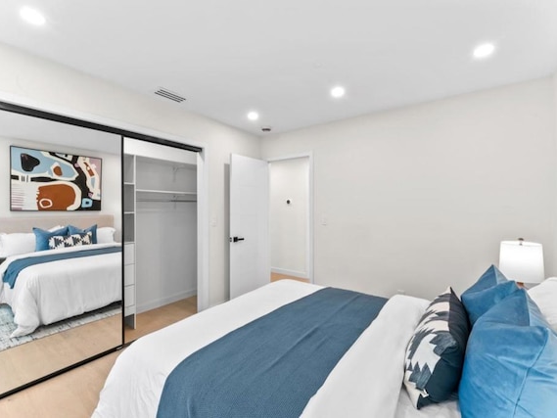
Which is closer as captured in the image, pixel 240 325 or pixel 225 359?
pixel 225 359

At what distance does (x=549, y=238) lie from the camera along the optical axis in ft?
7.95

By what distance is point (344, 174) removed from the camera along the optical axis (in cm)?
355

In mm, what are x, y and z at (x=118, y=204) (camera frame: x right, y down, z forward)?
(-1535, -48, 2648)

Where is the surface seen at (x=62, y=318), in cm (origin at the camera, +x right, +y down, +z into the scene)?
(-185, 94, 235)

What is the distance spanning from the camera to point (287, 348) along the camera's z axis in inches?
56.1

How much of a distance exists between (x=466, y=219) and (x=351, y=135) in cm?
159

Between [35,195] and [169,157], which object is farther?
[169,157]

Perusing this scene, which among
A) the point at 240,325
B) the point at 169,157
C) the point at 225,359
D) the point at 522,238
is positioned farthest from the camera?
the point at 169,157

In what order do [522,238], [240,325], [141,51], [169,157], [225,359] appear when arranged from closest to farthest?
[225,359]
[240,325]
[141,51]
[522,238]
[169,157]

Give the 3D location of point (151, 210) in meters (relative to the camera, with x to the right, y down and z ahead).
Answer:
(-1.61, 0.02, 3.48)

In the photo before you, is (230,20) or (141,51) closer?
(230,20)

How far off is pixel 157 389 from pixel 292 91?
255cm

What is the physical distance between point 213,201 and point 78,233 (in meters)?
1.51

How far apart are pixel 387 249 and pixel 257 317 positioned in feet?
6.60

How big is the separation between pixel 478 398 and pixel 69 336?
293cm

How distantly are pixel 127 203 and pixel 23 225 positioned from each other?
833 mm

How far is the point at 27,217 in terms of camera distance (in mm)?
2108

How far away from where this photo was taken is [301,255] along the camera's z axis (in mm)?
5527

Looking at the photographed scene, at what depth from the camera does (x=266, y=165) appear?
4.26m

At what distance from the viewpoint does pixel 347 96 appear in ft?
9.27

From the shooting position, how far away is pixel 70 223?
2.34 metres

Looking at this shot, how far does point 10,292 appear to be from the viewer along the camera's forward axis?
2038mm
